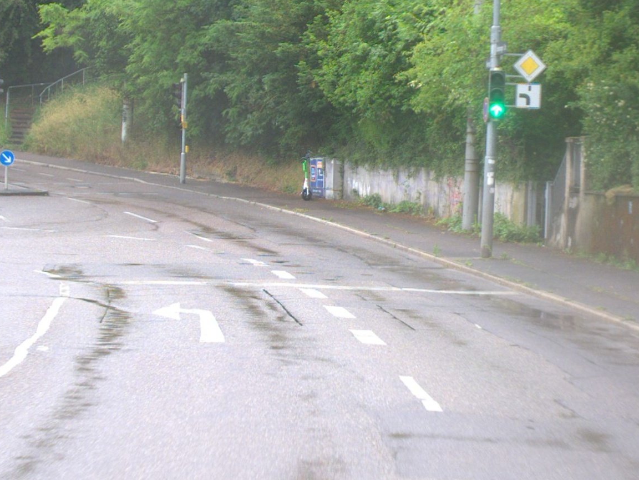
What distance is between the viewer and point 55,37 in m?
76.8

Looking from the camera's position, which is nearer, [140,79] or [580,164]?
[580,164]

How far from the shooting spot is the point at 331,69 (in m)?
49.4

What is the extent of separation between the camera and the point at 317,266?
1321 inches

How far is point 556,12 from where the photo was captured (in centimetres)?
3673

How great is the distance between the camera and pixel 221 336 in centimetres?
1985

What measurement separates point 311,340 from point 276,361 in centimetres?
214

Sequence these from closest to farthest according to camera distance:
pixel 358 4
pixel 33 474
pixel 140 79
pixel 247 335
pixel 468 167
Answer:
pixel 33 474 < pixel 247 335 < pixel 468 167 < pixel 358 4 < pixel 140 79

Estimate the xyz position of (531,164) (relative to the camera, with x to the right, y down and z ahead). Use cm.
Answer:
(414, -146, 3719)

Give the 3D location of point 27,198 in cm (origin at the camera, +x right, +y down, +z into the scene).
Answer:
(-790, -111, 5139)

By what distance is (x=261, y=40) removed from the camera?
4874cm

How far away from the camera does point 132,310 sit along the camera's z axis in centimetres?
2316

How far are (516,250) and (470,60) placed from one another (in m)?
4.10

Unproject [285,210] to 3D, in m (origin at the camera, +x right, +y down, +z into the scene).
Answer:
(-0.87, -0.76, 48.75)

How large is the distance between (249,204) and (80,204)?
15.3ft

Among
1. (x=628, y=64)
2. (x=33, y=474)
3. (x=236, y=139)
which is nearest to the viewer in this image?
(x=33, y=474)

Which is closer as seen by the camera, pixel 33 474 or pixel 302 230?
pixel 33 474

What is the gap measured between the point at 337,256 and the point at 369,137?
14.3 meters

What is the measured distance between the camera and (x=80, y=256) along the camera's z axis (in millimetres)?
33767

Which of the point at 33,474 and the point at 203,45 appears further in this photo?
the point at 203,45

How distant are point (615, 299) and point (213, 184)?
35.0 metres

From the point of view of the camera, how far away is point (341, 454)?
1170cm

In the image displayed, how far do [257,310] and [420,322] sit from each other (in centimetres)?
211
